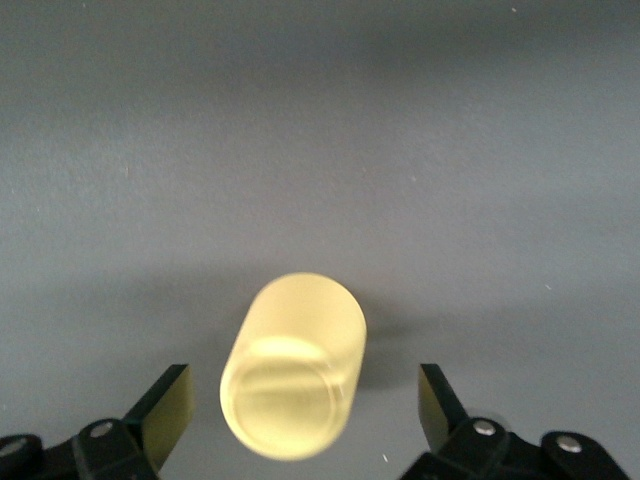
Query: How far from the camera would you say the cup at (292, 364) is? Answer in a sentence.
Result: Seen from the camera, the cup at (292, 364) lies at a depth of 16.0cm.
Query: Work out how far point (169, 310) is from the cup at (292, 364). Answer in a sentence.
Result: A string stretched from point (169, 310) to the cup at (292, 364) would measure 12.1cm.
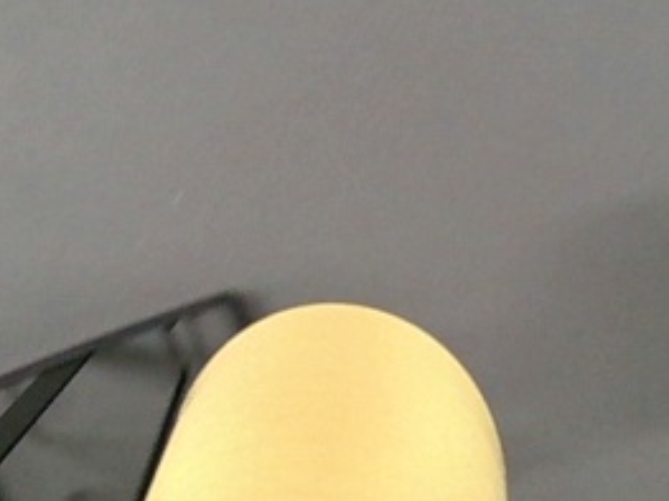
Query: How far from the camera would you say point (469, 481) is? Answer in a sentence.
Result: Seen from the camera, point (469, 481) lies at a depth of 16.7cm.
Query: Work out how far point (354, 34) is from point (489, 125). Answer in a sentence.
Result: A string stretched from point (354, 34) to point (489, 125) would measure 5.7cm.
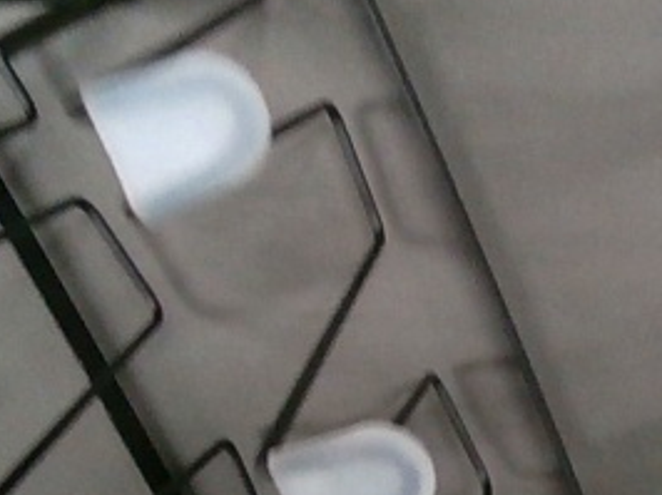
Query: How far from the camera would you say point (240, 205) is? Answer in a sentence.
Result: Seen from the camera, point (240, 205) lies at a depth of 31.1cm.
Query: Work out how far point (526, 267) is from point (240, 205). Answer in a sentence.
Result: A string stretched from point (526, 267) to point (240, 205) would measure 9.1cm.
